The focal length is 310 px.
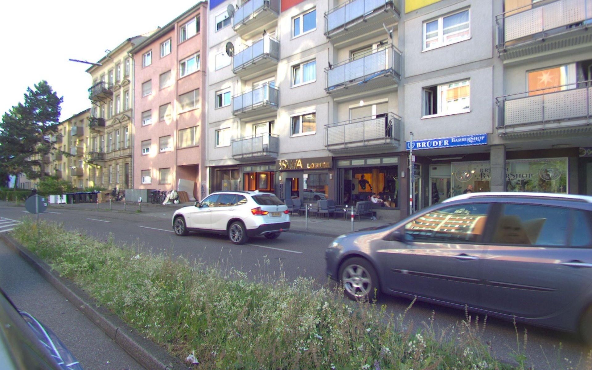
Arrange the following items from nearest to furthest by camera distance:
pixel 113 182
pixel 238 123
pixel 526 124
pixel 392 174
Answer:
pixel 526 124 → pixel 392 174 → pixel 238 123 → pixel 113 182

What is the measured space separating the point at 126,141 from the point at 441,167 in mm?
31295

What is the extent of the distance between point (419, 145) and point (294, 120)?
24.9 feet

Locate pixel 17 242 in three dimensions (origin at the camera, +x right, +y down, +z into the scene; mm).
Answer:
(-7143, 1491, 8021)

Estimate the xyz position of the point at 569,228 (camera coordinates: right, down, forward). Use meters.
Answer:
(2.63, 0.40, 2.91)

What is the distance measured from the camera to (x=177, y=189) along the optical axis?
85.0 ft

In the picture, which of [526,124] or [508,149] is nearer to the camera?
[526,124]

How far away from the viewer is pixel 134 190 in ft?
98.1

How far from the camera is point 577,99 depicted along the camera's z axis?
30.7 ft

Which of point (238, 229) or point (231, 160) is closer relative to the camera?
point (238, 229)

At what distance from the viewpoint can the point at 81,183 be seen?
43.6 m

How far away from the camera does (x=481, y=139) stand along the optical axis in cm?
1158

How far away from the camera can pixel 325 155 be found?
53.7ft

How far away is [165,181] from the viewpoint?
1112 inches

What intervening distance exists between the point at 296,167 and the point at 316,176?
1314 millimetres

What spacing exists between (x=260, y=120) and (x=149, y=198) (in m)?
12.3

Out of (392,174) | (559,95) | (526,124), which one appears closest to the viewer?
(559,95)

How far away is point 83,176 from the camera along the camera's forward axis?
140ft

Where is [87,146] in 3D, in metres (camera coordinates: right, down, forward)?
(-28.13, -4.95, 42.34)

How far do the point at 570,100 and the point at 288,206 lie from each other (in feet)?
30.6

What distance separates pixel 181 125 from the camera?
25.6 metres

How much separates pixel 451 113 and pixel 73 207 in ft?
104

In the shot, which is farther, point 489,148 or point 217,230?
point 489,148
